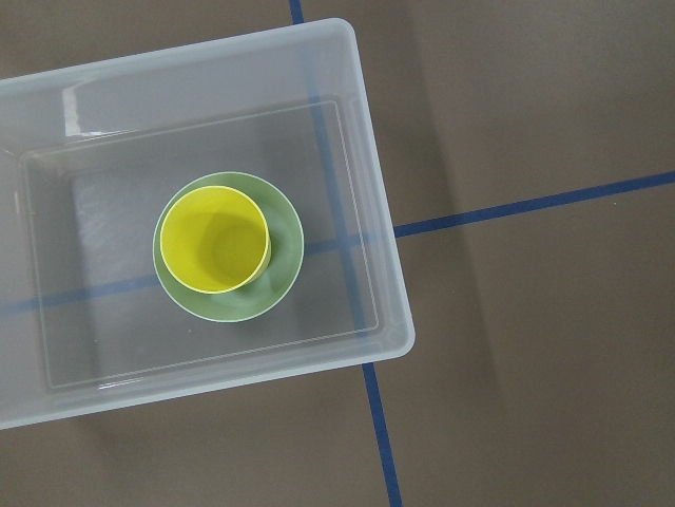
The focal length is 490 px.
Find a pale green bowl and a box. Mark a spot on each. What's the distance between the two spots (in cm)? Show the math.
Pale green bowl: pixel (251, 300), depth ≈ 41.3 cm
Box: pixel (103, 137), depth ≈ 43.8 cm
Gap across the image ≈ 19.8 cm
Depth gap = 43.8 - 41.3 = 2.5 cm
Distance = √(gap across the image² + depth gap²) = √(19.8² + 2.5²) = 20.0 cm
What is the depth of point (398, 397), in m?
0.412
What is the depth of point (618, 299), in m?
0.418
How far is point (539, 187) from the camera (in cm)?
43.1
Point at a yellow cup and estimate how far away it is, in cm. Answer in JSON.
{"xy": [214, 235], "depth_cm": 41.8}
